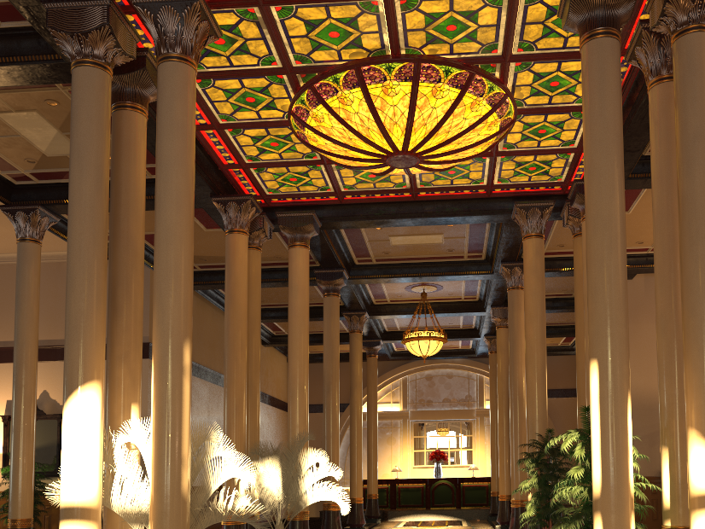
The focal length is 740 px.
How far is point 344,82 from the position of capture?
9228mm

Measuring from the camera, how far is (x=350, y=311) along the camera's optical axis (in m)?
20.0

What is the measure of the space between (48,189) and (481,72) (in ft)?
24.0

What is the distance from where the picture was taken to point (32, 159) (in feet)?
38.7

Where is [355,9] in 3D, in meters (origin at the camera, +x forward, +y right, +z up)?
(8.25, 0.01, 2.52)

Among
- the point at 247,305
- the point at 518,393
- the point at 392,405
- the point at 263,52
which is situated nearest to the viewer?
the point at 263,52

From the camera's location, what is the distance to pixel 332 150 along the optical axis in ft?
34.2

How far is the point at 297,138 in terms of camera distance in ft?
35.3

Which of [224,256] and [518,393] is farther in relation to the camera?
[224,256]

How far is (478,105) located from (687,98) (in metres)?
3.05

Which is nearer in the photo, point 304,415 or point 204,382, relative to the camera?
point 304,415

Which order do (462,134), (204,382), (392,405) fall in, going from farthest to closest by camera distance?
1. (392,405)
2. (204,382)
3. (462,134)

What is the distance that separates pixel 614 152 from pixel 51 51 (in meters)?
5.94

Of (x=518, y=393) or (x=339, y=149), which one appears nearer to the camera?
(x=339, y=149)

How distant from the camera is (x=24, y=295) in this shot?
12.4 m

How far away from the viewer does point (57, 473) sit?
15.1 metres

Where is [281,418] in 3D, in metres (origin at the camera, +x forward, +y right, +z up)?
(26.92, -2.58, -5.58)

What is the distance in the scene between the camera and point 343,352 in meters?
28.0

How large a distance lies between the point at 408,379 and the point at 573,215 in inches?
660

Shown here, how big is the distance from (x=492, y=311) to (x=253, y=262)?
8.61m

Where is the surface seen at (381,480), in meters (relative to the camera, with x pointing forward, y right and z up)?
(24.39, 1.02, -7.26)

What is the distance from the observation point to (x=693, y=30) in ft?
22.8

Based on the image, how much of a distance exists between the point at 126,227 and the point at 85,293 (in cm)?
122
